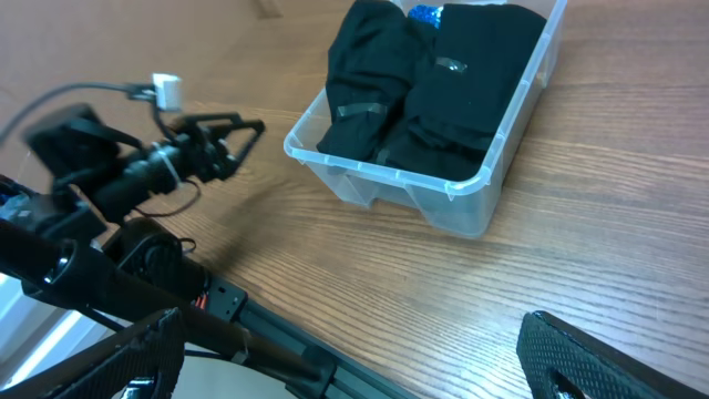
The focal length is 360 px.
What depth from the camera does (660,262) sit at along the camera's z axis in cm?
35.9

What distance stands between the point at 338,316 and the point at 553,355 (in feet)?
1.329

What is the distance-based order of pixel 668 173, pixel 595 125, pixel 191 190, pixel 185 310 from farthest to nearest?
pixel 191 190
pixel 595 125
pixel 668 173
pixel 185 310

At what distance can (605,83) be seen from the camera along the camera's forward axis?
0.506 meters

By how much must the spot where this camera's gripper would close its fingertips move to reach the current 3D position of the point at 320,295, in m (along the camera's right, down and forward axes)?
(-0.042, 0.098, 0.396)

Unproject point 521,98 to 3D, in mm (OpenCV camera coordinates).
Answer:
(180, -106, 378)

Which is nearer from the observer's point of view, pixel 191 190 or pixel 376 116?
pixel 376 116

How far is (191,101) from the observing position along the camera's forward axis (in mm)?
1020

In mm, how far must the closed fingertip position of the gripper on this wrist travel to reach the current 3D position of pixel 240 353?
242

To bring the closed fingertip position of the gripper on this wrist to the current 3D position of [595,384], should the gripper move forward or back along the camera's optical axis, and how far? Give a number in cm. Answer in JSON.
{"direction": "back", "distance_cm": 2.7}

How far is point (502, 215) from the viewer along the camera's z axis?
0.454 m

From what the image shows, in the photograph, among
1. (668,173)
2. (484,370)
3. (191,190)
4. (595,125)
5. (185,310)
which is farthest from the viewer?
(191,190)

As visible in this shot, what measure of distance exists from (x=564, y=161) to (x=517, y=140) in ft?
0.209

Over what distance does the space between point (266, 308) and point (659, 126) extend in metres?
0.553

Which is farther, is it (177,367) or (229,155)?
(229,155)

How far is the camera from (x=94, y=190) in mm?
391

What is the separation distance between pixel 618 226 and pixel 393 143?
267mm

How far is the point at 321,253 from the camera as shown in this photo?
0.531 meters

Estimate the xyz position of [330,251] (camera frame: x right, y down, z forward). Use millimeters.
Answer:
(-30, 78, 527)

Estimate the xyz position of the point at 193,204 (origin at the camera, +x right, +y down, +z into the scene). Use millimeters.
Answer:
(-321, 13, 728)

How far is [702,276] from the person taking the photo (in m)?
0.340

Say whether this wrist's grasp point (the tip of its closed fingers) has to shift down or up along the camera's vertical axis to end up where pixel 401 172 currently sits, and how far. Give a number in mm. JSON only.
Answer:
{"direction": "up", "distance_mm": 62}

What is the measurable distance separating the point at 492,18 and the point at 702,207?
1.031 feet

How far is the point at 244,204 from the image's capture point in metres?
0.664

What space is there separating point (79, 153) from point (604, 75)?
2.221 ft

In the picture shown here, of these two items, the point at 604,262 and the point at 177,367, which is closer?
the point at 177,367

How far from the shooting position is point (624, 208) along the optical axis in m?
0.401
